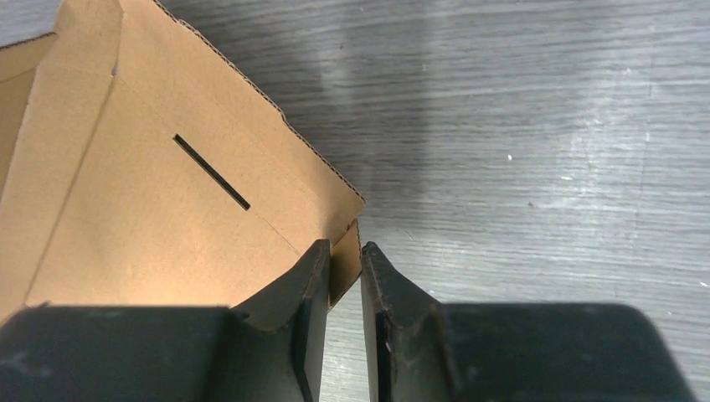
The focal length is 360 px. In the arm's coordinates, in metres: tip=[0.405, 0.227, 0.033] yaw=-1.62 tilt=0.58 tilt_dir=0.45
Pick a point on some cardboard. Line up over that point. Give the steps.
Cardboard: pixel (171, 198)
Where the gripper would land: (343, 249)
Offset right in the image ≈ -0.094 m
Offset up in the image ≈ 0.008 m
Image right, in the arm's axes = (cos(yaw), sin(yaw)) = (cos(-1.62), sin(-1.62)) = (-0.049, -0.999)
Image up, in the arm's axes = (-sin(yaw), cos(yaw)) = (0.999, -0.049)
Move = offset right * image right + offset up * image up = -0.094 * (-0.049, -0.999) + 0.008 * (0.999, -0.049) = (0.013, 0.094) m
New position = tip + move = (0.405, 0.227) + (0.013, 0.094) = (0.418, 0.321) m
Length of the move = sqrt(0.013^2 + 0.094^2) = 0.095 m
Lined up already (within 0.02 m)? 0.095 >= 0.02, so no
